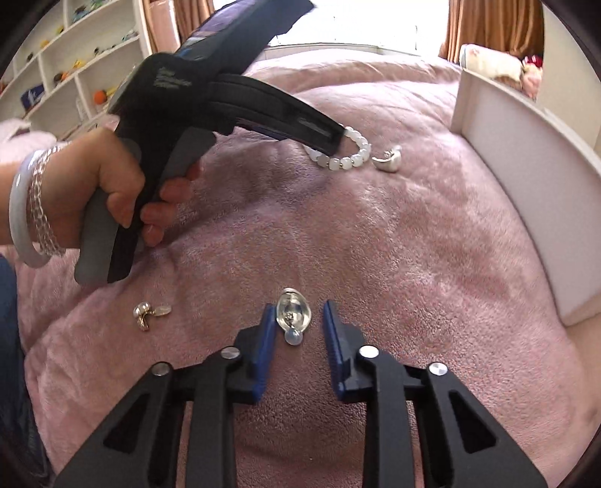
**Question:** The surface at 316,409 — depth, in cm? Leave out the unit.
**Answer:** 9.2

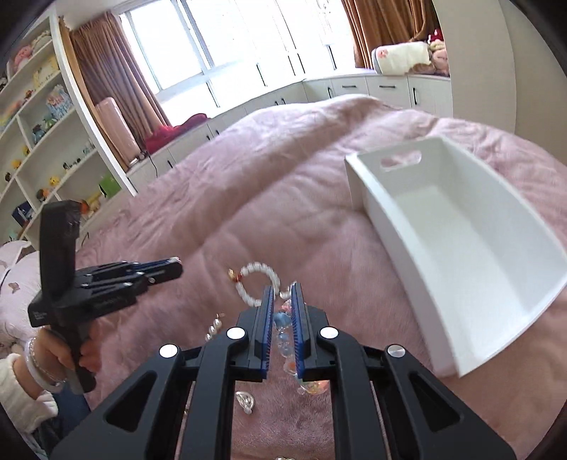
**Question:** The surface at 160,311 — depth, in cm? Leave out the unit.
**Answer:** 30.5

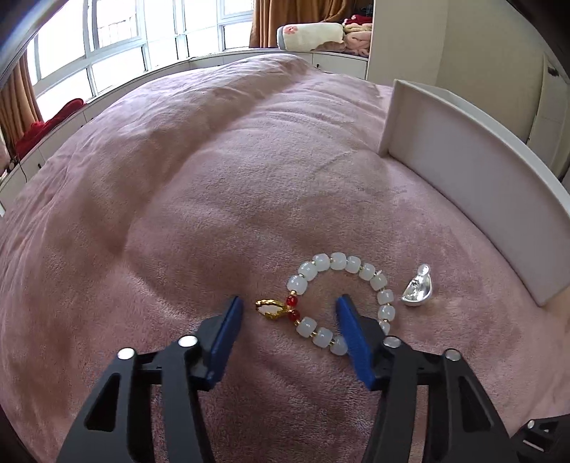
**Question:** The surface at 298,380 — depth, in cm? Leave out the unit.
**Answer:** 9.1

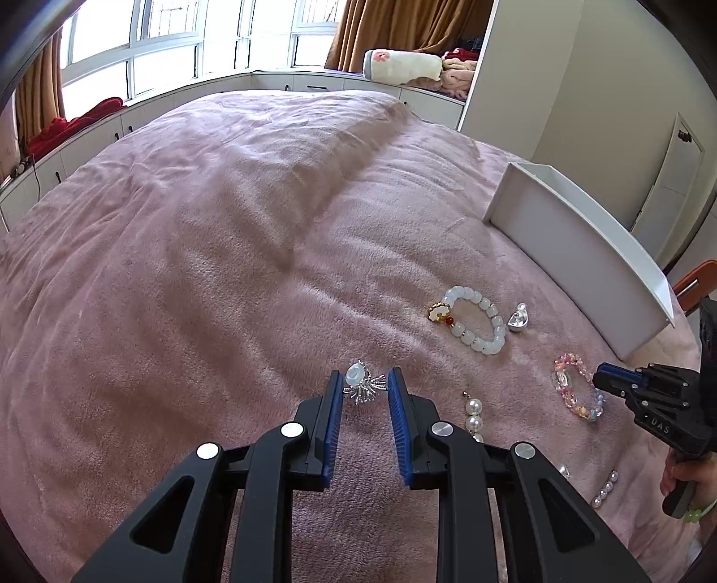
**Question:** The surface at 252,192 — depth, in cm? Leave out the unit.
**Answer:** 22.5

